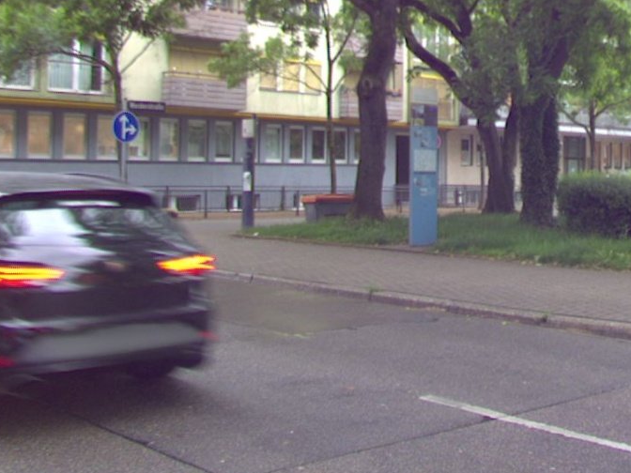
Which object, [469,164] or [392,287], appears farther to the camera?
[469,164]

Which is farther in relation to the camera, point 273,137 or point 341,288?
point 273,137

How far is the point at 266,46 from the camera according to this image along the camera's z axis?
3817 centimetres

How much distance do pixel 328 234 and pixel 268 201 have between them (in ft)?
82.9

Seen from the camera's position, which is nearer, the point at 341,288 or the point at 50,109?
the point at 341,288

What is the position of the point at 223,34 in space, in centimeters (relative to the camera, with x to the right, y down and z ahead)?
(-371, -823, 4020)

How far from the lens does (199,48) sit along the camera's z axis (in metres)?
40.3

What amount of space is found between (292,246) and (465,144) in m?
40.8

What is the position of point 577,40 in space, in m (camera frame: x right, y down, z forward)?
(4.99, -3.62, 17.25)

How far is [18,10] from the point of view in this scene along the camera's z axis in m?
25.3

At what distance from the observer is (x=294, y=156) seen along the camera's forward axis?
50.1 metres

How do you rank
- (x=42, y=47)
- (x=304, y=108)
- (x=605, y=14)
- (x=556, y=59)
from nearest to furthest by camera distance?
(x=605, y=14)
(x=556, y=59)
(x=42, y=47)
(x=304, y=108)

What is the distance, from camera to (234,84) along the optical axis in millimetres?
34918

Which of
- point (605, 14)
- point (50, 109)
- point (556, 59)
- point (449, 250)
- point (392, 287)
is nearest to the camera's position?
point (392, 287)

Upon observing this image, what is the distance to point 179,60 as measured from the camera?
40.2 m

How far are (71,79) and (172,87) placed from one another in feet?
12.1

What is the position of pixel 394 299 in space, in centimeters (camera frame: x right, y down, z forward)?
(99, 75, 1158)

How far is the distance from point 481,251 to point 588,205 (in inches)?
110

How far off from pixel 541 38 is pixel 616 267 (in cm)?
815

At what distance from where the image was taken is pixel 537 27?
57.5 feet

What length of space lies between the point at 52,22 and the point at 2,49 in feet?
4.82

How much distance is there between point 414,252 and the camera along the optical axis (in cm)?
1605

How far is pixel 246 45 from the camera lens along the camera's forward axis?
3460 cm
